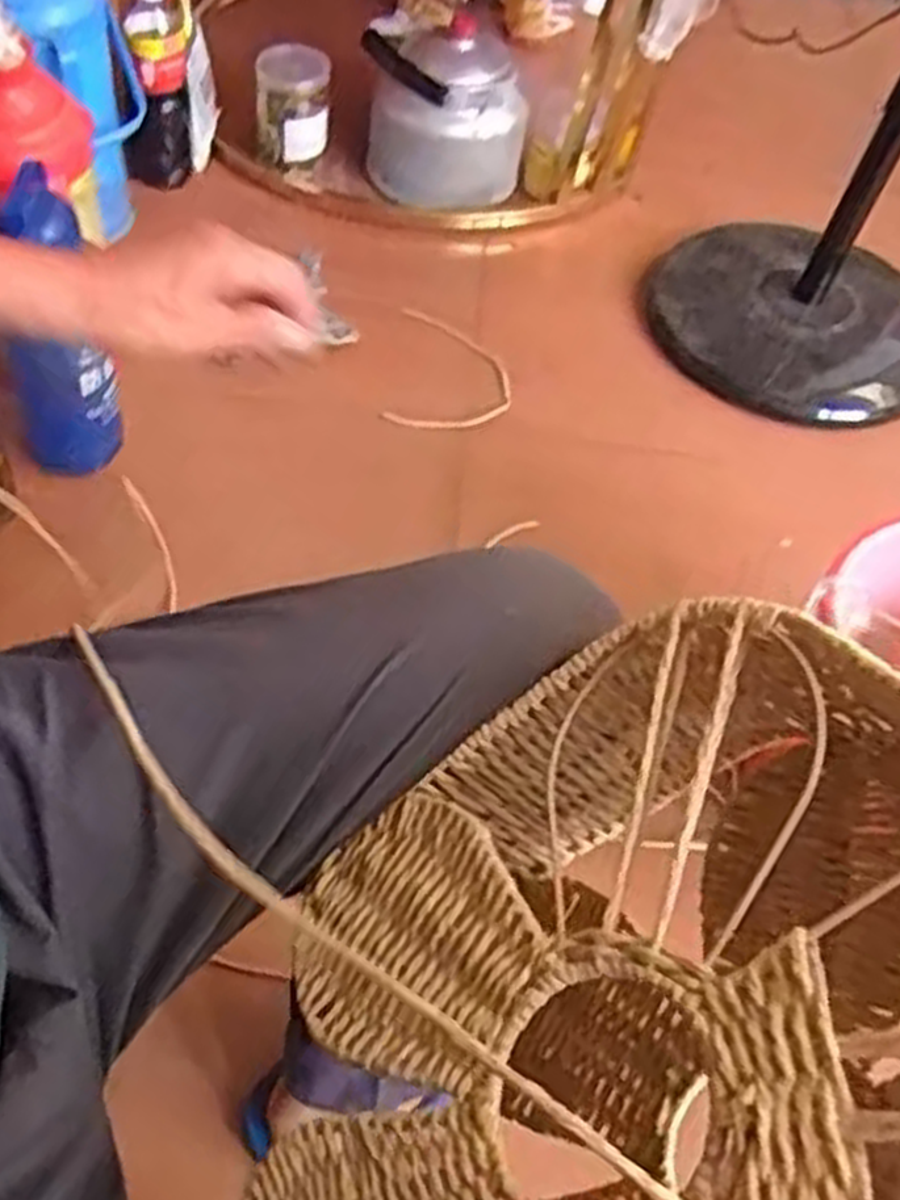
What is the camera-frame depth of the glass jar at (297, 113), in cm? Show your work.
Edges: (291, 42), (291, 169)
Physical size parallel to the image plane ≈ 16.9 cm
Apparent size = 169 - 42 = 127 px
Focal length ≈ 1050 px
Depth = focal length × physical size / apparent size = 1050 × 16.9 / 127 = 139.7 cm
